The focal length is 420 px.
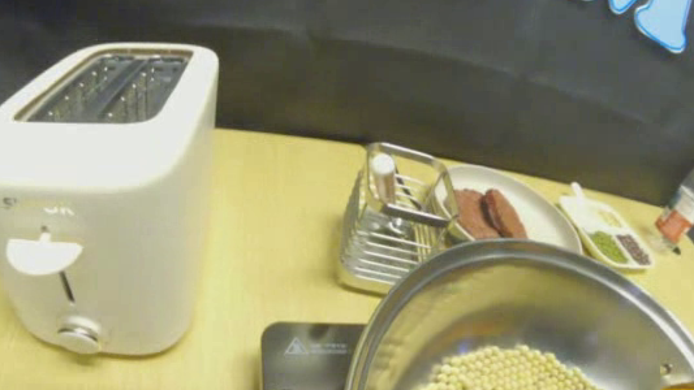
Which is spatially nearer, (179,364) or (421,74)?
(179,364)

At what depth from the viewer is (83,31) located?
38.6 cm

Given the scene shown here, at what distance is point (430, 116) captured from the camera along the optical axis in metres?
0.582

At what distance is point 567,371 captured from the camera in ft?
0.779

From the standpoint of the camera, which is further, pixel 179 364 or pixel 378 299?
pixel 378 299

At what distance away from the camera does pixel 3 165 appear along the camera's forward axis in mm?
136

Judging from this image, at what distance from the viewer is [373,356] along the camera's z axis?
168mm

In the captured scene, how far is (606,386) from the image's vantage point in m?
0.227

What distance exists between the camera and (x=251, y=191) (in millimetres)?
439

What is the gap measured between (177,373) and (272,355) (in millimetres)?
78

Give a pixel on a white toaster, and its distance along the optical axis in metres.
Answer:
[97, 199], 0.152 metres

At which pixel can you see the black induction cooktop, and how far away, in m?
(305, 355), 0.229 m

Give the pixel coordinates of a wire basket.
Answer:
[383, 219]

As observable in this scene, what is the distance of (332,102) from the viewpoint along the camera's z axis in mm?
547

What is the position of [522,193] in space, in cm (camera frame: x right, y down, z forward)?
(25.6, -1.0, 56.9)

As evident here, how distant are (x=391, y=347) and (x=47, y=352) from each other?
233 mm

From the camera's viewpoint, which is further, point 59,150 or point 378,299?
point 378,299

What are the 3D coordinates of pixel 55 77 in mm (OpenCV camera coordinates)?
(-180, -94, 210)

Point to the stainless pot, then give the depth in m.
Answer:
(546, 316), 0.252 m

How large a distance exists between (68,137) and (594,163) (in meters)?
0.784

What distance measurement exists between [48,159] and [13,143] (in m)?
0.027
